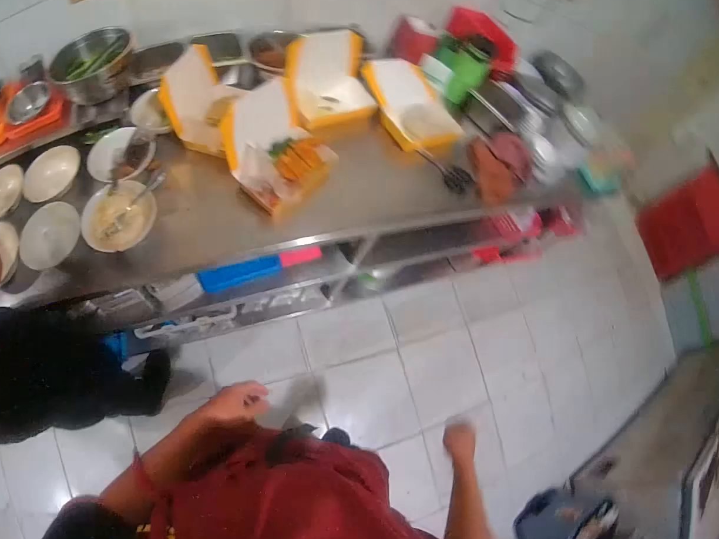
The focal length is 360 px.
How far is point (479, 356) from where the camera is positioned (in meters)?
1.680

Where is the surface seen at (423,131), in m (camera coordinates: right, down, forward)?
(0.175, -0.361, 0.896)

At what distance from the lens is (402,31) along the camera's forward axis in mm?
939

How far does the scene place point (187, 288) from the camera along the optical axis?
2.923 ft

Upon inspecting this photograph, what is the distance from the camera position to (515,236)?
4.291 feet

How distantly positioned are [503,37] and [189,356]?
1.657 m

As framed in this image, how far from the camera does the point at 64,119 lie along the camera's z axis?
22.69 inches

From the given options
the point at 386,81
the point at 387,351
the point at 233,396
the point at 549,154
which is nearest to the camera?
the point at 233,396

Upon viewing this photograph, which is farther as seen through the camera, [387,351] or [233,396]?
[387,351]

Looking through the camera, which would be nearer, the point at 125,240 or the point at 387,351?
the point at 125,240

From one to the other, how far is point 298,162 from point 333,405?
1.043 m

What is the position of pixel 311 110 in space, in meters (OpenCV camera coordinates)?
(-0.113, -0.422, 0.886)

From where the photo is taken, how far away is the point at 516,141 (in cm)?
96.5

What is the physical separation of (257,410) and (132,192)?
1.598ft

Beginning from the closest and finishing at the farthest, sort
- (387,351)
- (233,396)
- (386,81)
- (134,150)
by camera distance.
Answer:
(233,396) < (134,150) < (386,81) < (387,351)

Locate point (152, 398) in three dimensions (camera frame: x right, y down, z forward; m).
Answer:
(-0.783, 0.490, 1.155)

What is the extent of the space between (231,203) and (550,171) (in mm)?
936

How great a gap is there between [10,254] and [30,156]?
0.859ft

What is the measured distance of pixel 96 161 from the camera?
602 mm

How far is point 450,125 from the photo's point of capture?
0.942 meters

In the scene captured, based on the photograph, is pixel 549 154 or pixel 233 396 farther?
pixel 549 154

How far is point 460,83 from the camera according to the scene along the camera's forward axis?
0.935 meters

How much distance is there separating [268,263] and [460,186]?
0.550 m
